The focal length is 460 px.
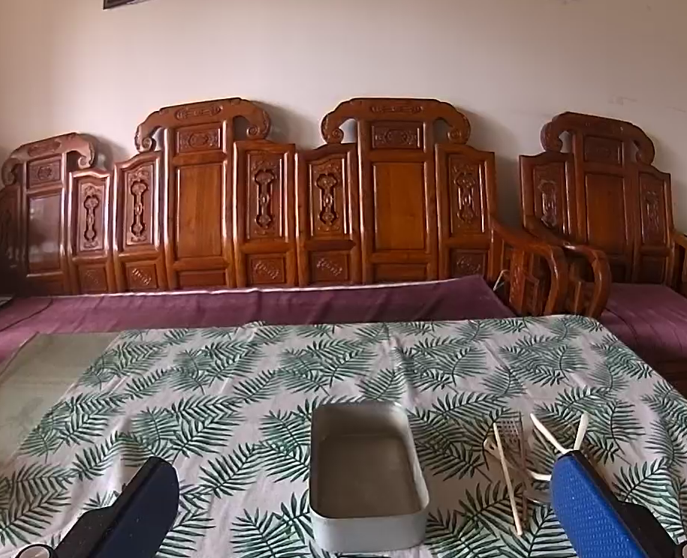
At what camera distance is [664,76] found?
149.4cm

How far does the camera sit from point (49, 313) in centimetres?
141.3

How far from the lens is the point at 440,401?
68.2 cm

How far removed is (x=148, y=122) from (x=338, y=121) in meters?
0.714

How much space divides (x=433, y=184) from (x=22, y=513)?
4.912ft

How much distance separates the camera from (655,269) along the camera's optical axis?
5.149 feet

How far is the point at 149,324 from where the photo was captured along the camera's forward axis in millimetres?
1292

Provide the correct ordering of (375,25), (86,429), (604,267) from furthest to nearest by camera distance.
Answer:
1. (375,25)
2. (604,267)
3. (86,429)

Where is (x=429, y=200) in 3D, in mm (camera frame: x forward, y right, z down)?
(1588, 297, -278)

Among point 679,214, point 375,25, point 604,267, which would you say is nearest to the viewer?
point 604,267

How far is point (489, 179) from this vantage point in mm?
1579

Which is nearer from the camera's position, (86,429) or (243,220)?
(86,429)

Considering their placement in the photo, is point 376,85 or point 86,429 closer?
point 86,429

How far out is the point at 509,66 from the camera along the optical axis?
153.6 centimetres

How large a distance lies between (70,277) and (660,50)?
8.606ft

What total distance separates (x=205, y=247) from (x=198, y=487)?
3.963 feet

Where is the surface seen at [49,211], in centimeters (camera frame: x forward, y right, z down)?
(161.5, -121.0, -30.7)

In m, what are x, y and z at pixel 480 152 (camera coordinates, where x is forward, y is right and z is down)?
(1.573, 0.487, -0.464)

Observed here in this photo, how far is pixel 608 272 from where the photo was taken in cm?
103.6

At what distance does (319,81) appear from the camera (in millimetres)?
1573

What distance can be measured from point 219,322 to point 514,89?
52.39 inches

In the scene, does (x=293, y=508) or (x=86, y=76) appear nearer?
(x=293, y=508)

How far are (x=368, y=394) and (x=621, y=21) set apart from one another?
6.036 ft
